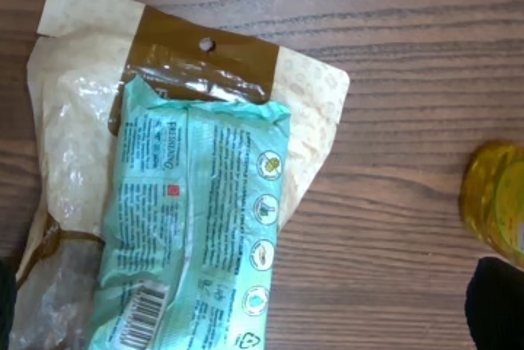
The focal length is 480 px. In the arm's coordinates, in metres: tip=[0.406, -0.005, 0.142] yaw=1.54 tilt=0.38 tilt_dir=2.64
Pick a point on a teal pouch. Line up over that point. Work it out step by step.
Teal pouch: pixel (192, 210)
Spot straight below the gripper: (187, 161)
Error right in the image ≈ 0.003 m
Error up in the image ≈ -0.021 m
Image right, in the arm's axes = (cos(yaw), sin(yaw)) = (cos(1.54), sin(1.54)) = (0.031, 1.000)
Image up, in the arm's axes = (-sin(yaw), cos(yaw)) = (-1.000, 0.031)
Move = error right · image right + error up · image up = 0.003 · (0.031, 1.000) + (-0.021) · (-1.000, 0.031) = (0.021, 0.002) m
Target = tip + move = (0.406, -0.005) + (0.021, 0.002) = (0.427, -0.003) m
Length of the move = √(0.021² + 0.002²) = 0.021 m
Lined up before moving (within 0.02 m)? 0.021 ≥ 0.02, so no
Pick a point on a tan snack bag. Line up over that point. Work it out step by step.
Tan snack bag: pixel (111, 40)
Spot straight below the gripper: (187, 161)
Error right in the image ≈ -0.032 m
Error up in the image ≈ 0.051 m
Image right, in the arm's axes = (cos(yaw), sin(yaw)) = (cos(1.54), sin(1.54)) = (0.031, 1.000)
Image up, in the arm's axes = (-sin(yaw), cos(yaw)) = (-1.000, 0.031)
Move = error right · image right + error up · image up = -0.032 · (0.031, 1.000) + 0.051 · (-1.000, 0.031) = (-0.052, -0.030) m
Target = tip + move = (0.406, -0.005) + (-0.052, -0.030) = (0.354, -0.035) m
Length of the move = √((-0.052)² + (-0.030)²) = 0.060 m
Lined up before moving (within 0.02 m)? 0.060 ≥ 0.02, so no
